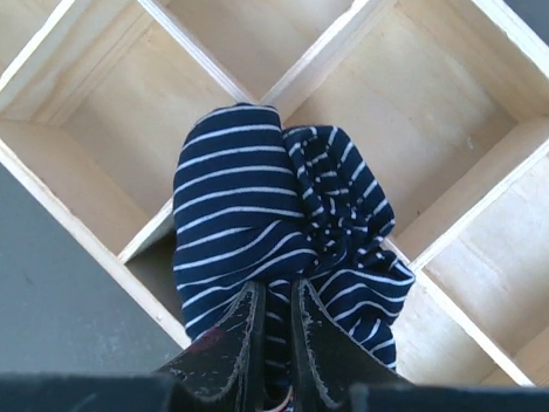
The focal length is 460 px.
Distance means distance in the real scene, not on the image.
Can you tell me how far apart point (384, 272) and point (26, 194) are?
0.594ft

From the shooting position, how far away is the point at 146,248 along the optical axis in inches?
6.85

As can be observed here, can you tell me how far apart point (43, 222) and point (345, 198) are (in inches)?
6.33

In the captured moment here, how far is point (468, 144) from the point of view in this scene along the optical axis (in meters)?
0.192

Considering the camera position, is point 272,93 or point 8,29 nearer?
point 272,93

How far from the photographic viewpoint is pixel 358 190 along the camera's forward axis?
0.474 ft

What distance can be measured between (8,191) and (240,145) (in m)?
0.150

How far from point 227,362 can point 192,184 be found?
0.074 m

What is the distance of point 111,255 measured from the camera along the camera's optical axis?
0.533 ft

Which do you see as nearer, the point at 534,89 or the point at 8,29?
the point at 534,89

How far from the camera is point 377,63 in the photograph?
7.67 inches

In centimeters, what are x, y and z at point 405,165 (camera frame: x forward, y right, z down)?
(19.6, 5.7, -1.7)

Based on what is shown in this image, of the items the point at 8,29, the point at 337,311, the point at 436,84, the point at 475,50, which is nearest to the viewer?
the point at 337,311

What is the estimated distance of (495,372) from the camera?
0.194 metres

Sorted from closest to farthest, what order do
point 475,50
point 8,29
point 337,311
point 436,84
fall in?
1. point 337,311
2. point 475,50
3. point 436,84
4. point 8,29

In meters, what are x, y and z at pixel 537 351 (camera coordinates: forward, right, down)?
(0.182, 0.109, 0.060)

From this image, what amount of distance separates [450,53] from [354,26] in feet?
0.173

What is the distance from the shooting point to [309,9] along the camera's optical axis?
197mm

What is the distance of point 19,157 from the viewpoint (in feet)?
0.543

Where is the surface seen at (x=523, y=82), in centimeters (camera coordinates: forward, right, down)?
(15.6, 8.6, -4.3)

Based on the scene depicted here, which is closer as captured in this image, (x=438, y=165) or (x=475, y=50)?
(x=475, y=50)

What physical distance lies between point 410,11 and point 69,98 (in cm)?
14.9

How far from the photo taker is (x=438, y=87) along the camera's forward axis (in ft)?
0.630
